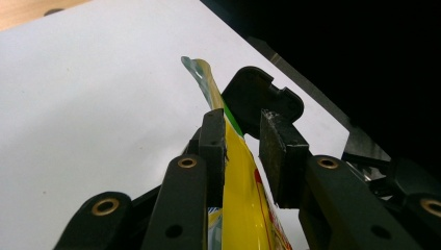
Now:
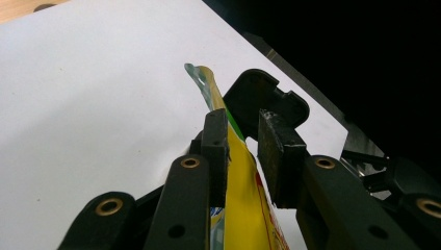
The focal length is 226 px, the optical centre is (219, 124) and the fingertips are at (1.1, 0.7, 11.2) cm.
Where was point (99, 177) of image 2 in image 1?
[102, 173]
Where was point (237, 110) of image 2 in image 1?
[235, 108]
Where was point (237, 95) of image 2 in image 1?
[235, 92]
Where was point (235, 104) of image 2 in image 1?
[233, 102]
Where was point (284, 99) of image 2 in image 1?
[279, 96]
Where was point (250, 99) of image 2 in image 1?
[247, 96]
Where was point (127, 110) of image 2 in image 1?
[130, 109]
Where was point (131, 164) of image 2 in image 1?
[133, 160]
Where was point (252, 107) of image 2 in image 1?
[250, 105]
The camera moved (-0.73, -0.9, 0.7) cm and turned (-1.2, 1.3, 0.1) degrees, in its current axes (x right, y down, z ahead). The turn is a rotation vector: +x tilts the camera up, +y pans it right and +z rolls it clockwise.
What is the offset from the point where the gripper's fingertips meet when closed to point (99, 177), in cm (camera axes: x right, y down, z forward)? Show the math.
Same point in image 1: (102, 173)
Lens distortion: small
With the camera's turn undone = (102, 173) rotated by (1.2, -1.3, -0.1) degrees = (96, 169)
Disparity in y = 169 - 177 = -8 px, too small to triangulate
Depth ≈ 25.1 cm
Right of the camera ≈ -13.5 cm
Down from the camera ≈ 5.9 cm
From the fingertips = (right, down, depth) - fingertips = (-13.5, 5.9, 25.1) - (1.1, 0.7, 11.2) = (-14.6, 5.2, 13.9) cm
Would the fingertips close on that exact spot? no
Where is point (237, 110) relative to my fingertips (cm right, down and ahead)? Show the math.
Same point in image 1: (235, 108)
Lens distortion: small
With the camera's turn undone = (235, 108) rotated by (1.2, -1.3, -0.1) degrees = (230, 103)
Disparity in x = 230 - 237 = -7 px, too small to triangulate
Depth ≈ 21.3 cm
Right of the camera = (x - centre x) · depth / focal length = (237 - 219) · 21.3 / 226 = 1.7 cm
Down from the camera = (y - centre y) · depth / focal length = (110 - 124) · 21.3 / 226 = -1.3 cm
From the fingertips = (right, down, depth) - fingertips = (1.7, -1.3, 21.3) - (1.1, 0.7, 11.2) = (0.6, -2.0, 10.1) cm
Would the fingertips close on that exact spot? no
